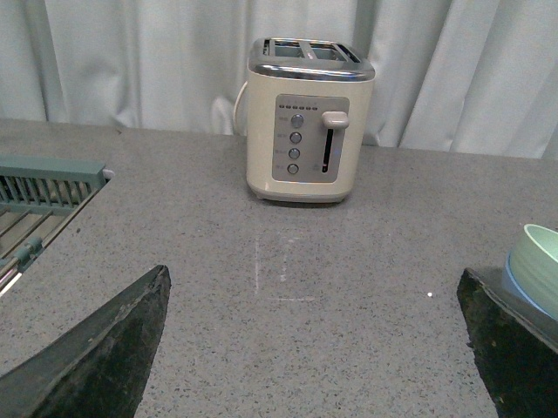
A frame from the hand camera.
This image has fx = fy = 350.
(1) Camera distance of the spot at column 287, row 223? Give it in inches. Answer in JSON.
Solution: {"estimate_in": 18.1}
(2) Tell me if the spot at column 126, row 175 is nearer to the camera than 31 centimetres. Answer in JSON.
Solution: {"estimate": false}
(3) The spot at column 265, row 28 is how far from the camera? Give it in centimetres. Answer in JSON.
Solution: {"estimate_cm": 59.3}
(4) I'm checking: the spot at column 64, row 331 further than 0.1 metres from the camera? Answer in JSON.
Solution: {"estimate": true}
